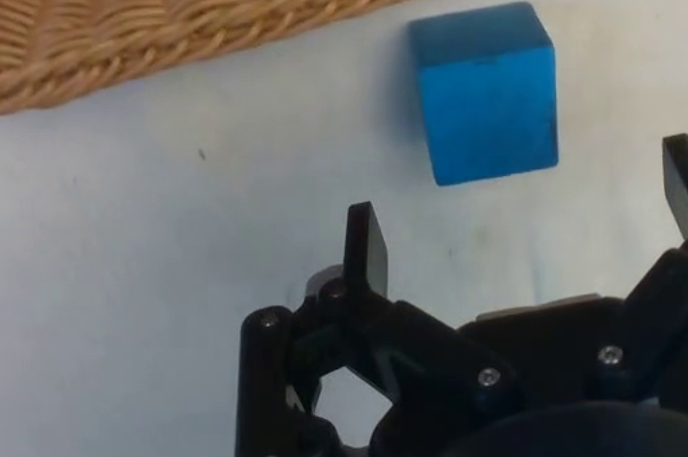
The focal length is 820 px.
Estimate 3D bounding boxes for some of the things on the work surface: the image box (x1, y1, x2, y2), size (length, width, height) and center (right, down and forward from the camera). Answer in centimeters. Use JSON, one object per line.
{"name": "blue cube", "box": [409, 3, 559, 185], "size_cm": [4.8, 4.8, 5.0], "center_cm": [5.3, -5.4, 32.1]}

